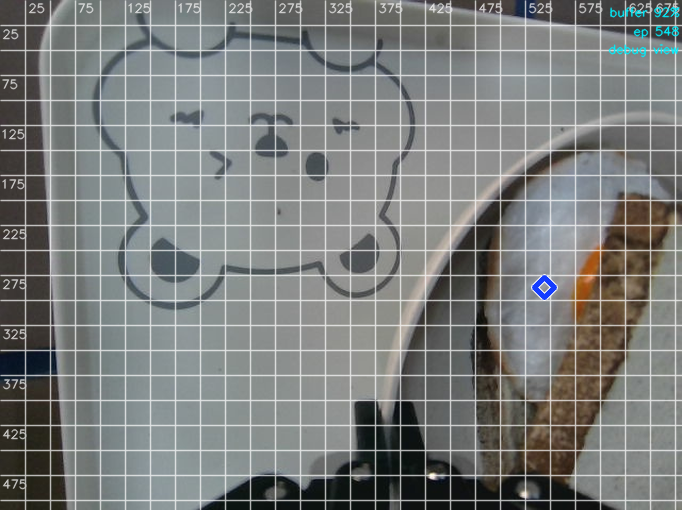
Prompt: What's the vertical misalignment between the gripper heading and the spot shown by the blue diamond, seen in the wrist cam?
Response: I'd say 4.7 cm up.

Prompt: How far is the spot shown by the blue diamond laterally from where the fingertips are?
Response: Roughly 5.2 cm to the right for the spot shown by the blue diamond.

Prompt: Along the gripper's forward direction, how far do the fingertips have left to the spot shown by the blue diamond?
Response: I'd say 0.5 cm.

